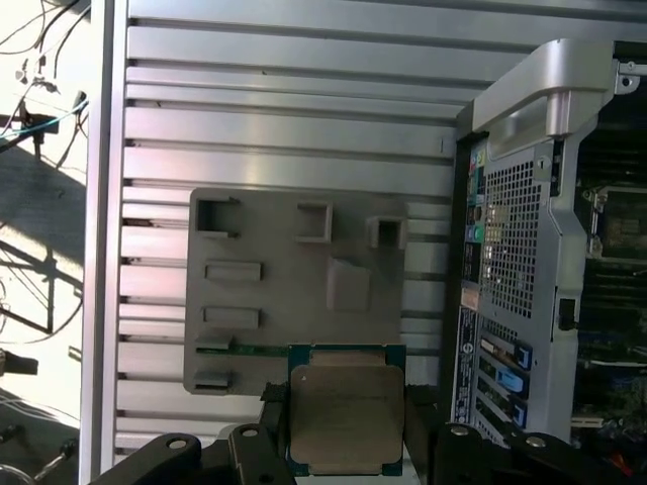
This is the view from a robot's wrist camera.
The chip at pixel (346, 418) has a depth from the camera of 145 mm.
Measured in 3D, the distance from the chip at pixel (346, 418) to the slatted aluminium table at pixel (294, 132) is 313 mm.
Of the slatted aluminium table at pixel (294, 132) and point (411, 418), the one nearer the lens is point (411, 418).
Looking through the camera, the grey fixture plate at pixel (294, 293) is about 401 mm away.
The straight-line distance between the grey fixture plate at pixel (294, 293) and point (534, 222) is 225 mm.
By my estimate, point (534, 222) is 273 mm from the camera.
